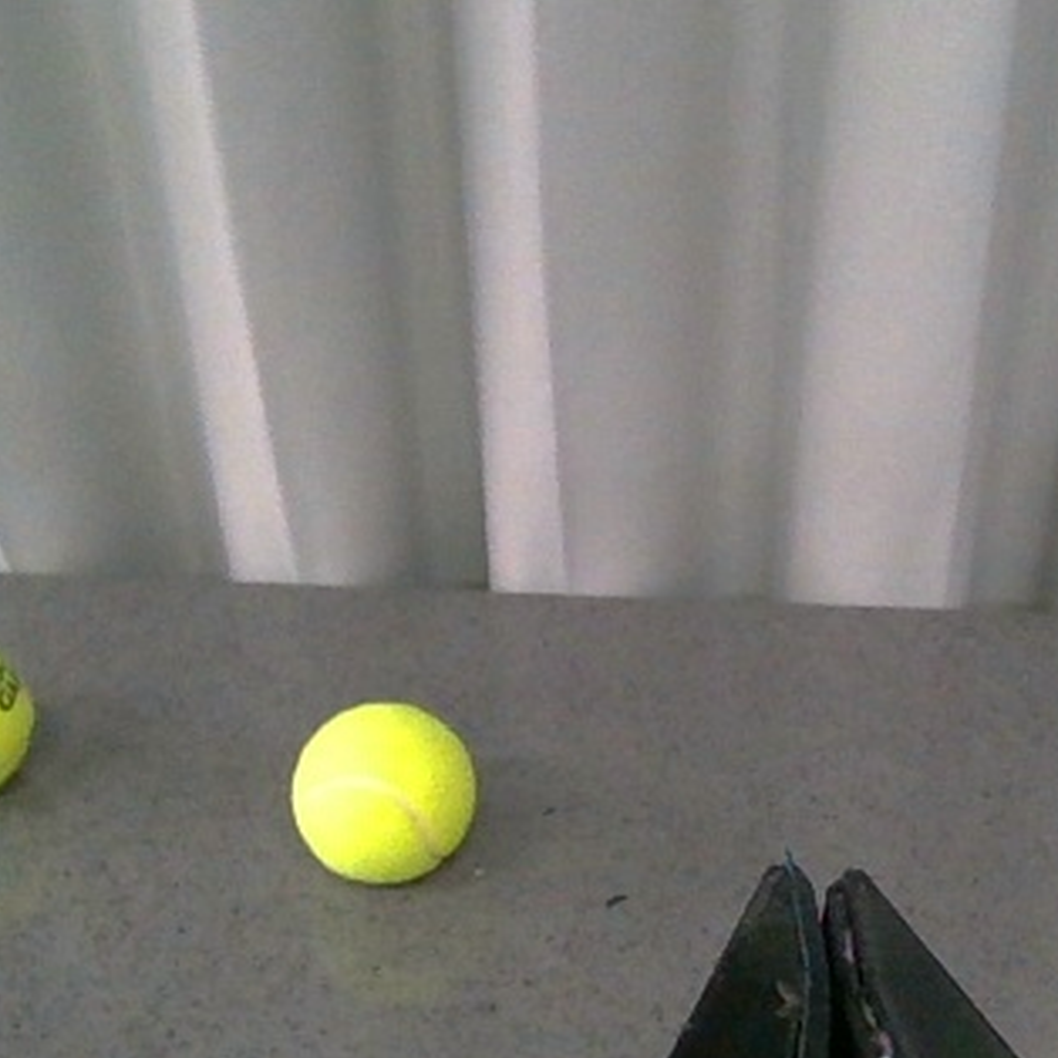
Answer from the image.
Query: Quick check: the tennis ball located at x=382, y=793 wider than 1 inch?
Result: yep
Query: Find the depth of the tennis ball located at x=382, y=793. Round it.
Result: Depth: 48 centimeters.
